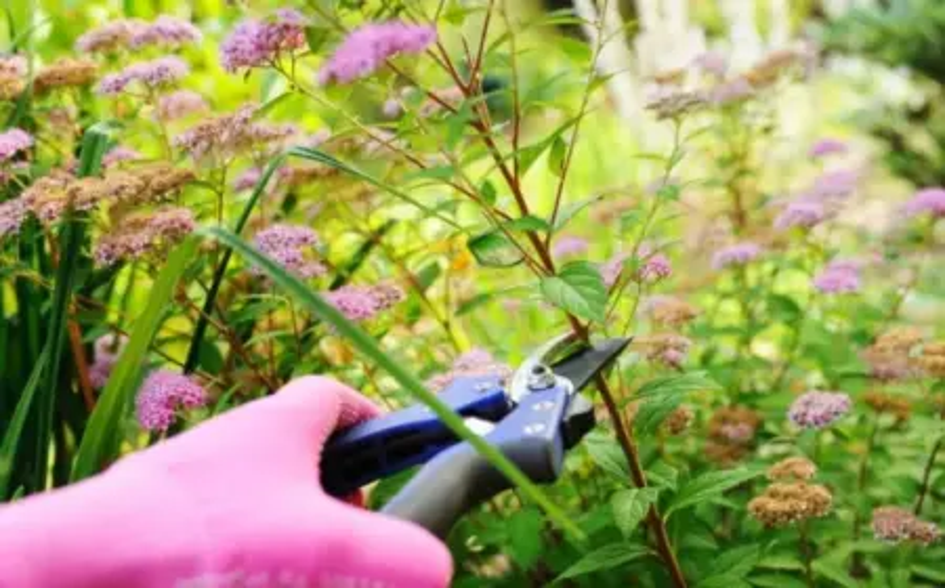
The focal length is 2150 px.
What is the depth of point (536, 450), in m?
0.890
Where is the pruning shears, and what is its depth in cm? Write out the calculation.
Location: (492, 416)
Endpoints: (332, 494), (628, 343)
Size in pixels = √((628 - 332)² + (494 - 343)²) = 332 px
Physical size ≈ 14.7 cm
Depth = focal length × physical size / size in pixels = 2150 × 14.7 / 332 = 95.2 cm
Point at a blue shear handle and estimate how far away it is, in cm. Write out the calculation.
Location: (406, 435)
Endpoints: (322, 477), (502, 389)
Size in pixels = √((502 - 322)² + (477 - 389)²) = 200 px
Physical size ≈ 8.9 cm
Depth = focal length × physical size / size in pixels = 2150 × 8.9 / 200 = 95.7 cm
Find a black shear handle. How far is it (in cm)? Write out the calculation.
Location: (463, 484)
Endpoints: (387, 513), (547, 450)
Size in pixels = √((547 - 387)² + (513 - 450)²) = 172 px
Physical size ≈ 7.1 cm
Depth = focal length × physical size / size in pixels = 2150 × 7.1 / 172 = 88.8 cm
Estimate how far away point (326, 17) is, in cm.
121.9
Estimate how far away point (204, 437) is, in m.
0.835
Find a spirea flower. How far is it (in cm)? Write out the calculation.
Location: (374, 49)
Endpoints: (320, 72), (433, 28)
Size in pixels = √((433 - 320)² + (72 - 28)²) = 121 px
Physical size ≈ 6.2 cm
Depth = focal length × physical size / size in pixels = 2150 × 6.2 / 121 = 110.2 cm
